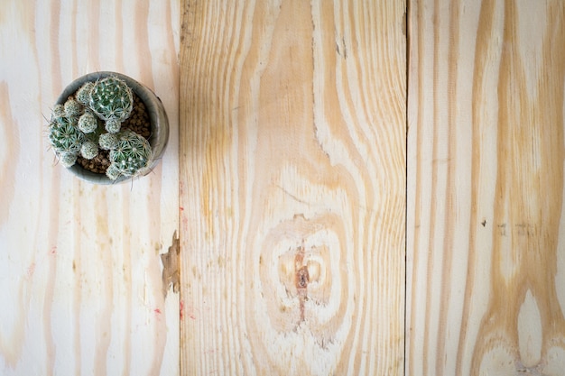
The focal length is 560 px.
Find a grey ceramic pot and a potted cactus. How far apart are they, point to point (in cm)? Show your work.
Grey ceramic pot: pixel (153, 118), depth: about 34.6 cm
Potted cactus: pixel (108, 128), depth: about 32.3 cm
Gap in the image plane: about 2.2 cm
Depth gap = 34.6 - 32.3 = 2.3 cm
Straight-line distance = sqrt(gap in the image plane^2 + depth gap^2) = sqrt(2.2^2 + 2.3^2) = 3.2 cm
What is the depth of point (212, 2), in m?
0.377
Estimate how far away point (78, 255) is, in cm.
38.3
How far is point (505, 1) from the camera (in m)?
0.368
